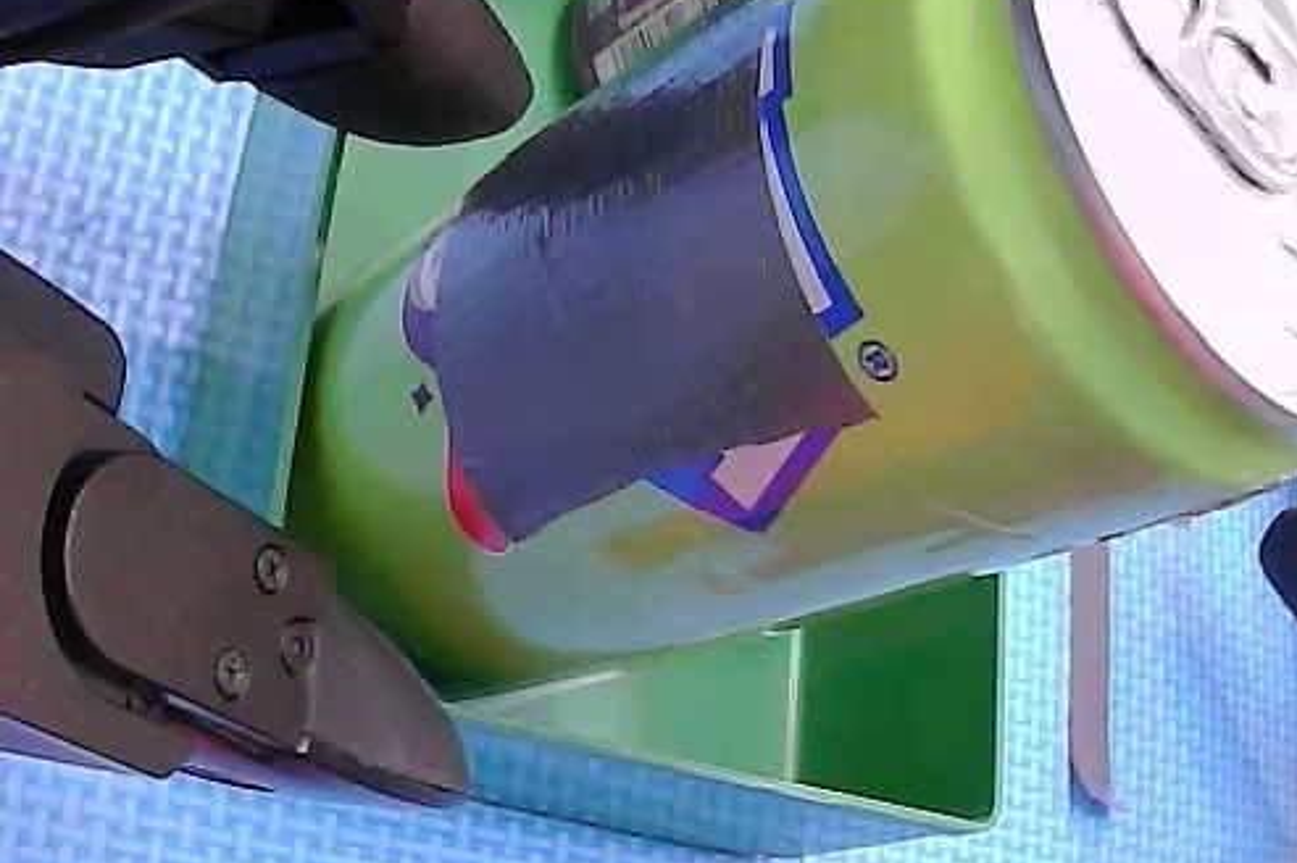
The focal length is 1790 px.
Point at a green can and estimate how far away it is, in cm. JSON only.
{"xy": [1008, 246], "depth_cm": 11.3}
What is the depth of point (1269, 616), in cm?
35.3
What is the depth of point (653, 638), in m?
0.173
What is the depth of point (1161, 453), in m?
0.119
